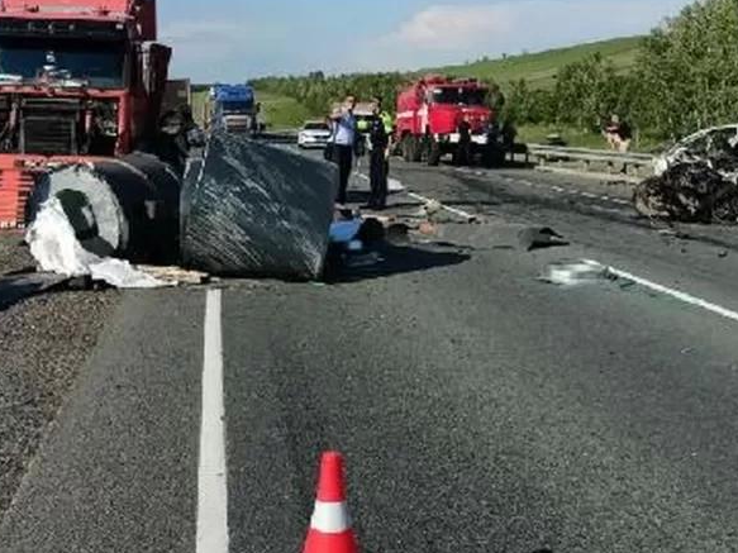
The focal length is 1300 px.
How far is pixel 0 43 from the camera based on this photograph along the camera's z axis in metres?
18.5

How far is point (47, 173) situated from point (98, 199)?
770 millimetres

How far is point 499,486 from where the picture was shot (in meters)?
5.99

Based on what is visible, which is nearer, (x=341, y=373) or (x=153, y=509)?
(x=153, y=509)

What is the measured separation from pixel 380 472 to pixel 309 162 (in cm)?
810

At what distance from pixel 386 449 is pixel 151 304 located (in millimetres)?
5649

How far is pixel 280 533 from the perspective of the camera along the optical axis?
5.21 m

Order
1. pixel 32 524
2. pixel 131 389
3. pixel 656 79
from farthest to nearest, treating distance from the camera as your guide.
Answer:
pixel 656 79
pixel 131 389
pixel 32 524

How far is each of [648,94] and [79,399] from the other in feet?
161

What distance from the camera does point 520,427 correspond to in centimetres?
718

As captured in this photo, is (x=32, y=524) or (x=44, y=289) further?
(x=44, y=289)

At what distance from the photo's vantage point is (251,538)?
5.14 m

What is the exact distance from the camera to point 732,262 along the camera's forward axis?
1608cm

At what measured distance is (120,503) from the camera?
5574mm

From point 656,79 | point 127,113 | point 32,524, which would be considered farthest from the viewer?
point 656,79

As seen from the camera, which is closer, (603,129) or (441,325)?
(441,325)

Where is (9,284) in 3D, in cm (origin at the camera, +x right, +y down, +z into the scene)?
(-353, 7, 1264)

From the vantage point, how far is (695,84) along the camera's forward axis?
1736 inches

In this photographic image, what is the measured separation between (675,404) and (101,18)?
43.0ft

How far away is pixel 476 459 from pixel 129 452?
1.72 meters

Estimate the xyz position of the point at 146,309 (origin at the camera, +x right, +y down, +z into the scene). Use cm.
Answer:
(-199, 29, 1153)

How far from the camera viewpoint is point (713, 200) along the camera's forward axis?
21.2m

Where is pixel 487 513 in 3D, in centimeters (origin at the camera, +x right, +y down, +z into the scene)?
(51, 101, 558)
